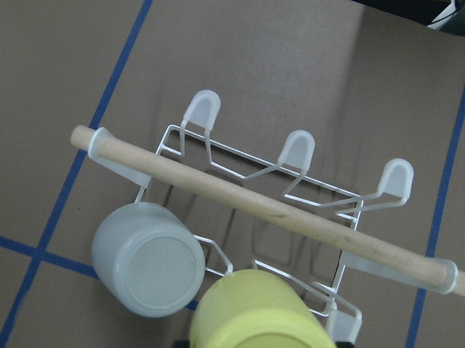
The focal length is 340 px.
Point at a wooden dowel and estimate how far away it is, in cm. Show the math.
Pixel: (414, 264)
Edges: (100, 144), (445, 276)
Apparent size = sqrt((445 - 100)^2 + (276 - 144)^2) = 369 px
Physical size ≈ 21.4 cm
Depth = focal length * physical size / apparent size = 340 * 21.4 / 369 = 19.7 cm
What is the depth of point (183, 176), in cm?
19.6
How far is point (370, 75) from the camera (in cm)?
40.4
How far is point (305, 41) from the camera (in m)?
0.407
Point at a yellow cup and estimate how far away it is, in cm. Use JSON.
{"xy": [249, 309], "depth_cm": 13.7}
